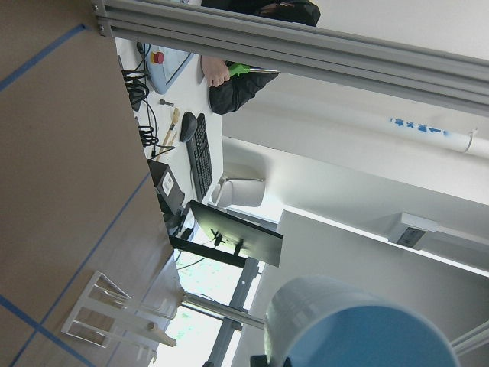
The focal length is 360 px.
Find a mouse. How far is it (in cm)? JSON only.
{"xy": [189, 120], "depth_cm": 122.8}
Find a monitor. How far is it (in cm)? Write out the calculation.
Position in the image: (252, 240)
Edge pixels: (196, 220), (280, 252)
Span in the image = sqrt((280 - 196)^2 + (252 - 220)^2) = 90 px
Actual span: about 31.4 cm
Distance = focal length * actual span / span in the image = 360 * 31.4 / 90 = 125.6 cm
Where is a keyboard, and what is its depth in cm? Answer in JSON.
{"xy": [197, 145], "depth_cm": 141.8}
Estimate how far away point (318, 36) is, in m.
0.458
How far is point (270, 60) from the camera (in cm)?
50.2
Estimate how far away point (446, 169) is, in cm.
237.0
